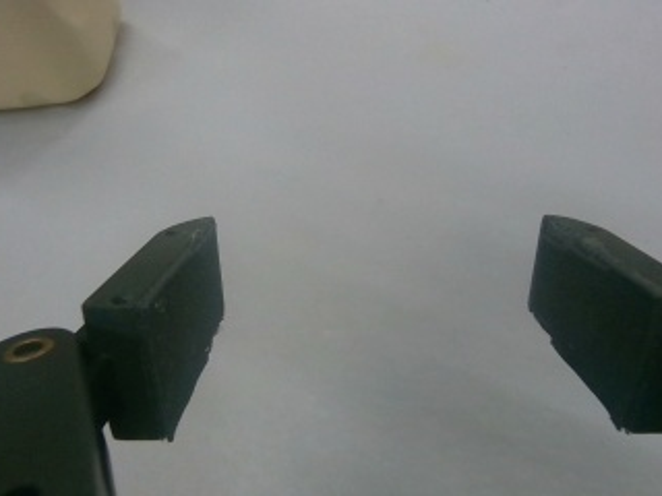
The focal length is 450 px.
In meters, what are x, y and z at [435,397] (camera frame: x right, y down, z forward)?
(0.033, 0.048, 0.141)

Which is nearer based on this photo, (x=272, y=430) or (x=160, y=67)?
(x=272, y=430)

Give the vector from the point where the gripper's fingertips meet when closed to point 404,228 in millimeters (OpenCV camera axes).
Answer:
(16, -16, 62)

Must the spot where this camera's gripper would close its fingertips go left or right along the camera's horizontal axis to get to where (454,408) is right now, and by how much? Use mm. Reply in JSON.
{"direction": "right", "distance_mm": 26}

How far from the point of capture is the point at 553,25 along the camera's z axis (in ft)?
0.743

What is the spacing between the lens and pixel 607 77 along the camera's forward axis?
20.5 cm

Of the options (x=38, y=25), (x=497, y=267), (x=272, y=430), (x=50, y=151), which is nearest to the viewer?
(x=272, y=430)

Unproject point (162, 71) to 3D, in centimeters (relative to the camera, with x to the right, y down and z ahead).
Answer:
(-8.6, -9.1, 23.2)

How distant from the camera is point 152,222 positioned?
18.5cm

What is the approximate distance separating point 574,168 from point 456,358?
3.83 inches

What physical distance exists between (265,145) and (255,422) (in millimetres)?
117

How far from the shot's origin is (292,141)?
0.201 metres

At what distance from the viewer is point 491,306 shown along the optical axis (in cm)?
15.5

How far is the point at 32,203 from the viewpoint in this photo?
19.5 centimetres

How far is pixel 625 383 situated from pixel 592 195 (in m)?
0.121

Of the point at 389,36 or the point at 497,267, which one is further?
the point at 389,36

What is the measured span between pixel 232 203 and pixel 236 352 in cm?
6.3

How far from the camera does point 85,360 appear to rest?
0.070 m

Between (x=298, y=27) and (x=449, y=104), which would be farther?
(x=298, y=27)

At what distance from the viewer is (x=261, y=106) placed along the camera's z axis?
0.699 feet

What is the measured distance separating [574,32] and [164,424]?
253mm

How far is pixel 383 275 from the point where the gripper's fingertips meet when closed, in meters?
0.053

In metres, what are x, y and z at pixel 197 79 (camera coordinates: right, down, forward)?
(-0.067, -0.085, 0.227)

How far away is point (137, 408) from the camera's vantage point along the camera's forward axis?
0.240 feet

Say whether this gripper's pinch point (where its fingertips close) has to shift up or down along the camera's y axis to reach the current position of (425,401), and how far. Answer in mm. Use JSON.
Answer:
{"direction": "down", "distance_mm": 40}

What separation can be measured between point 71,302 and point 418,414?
132mm

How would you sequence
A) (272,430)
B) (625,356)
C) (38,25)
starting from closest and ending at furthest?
(625,356) → (272,430) → (38,25)
